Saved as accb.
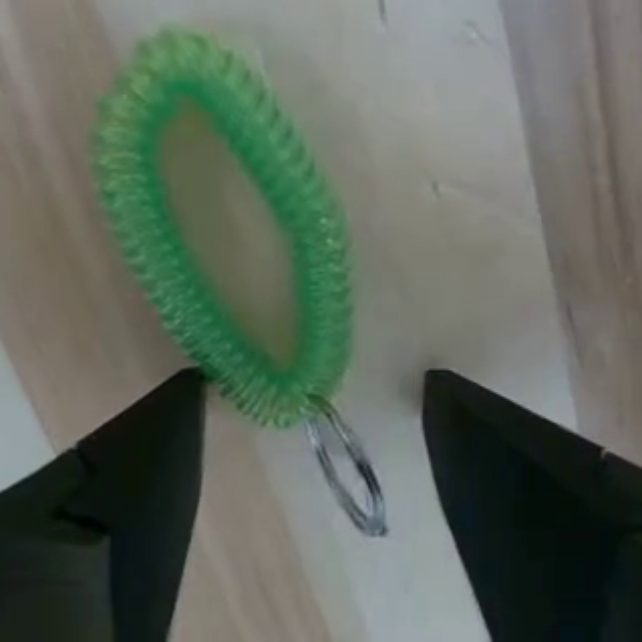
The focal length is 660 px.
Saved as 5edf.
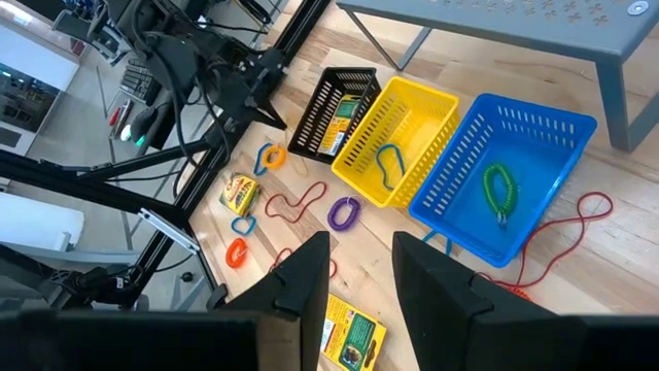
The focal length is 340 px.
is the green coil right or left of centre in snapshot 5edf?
right
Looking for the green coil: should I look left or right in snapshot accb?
left
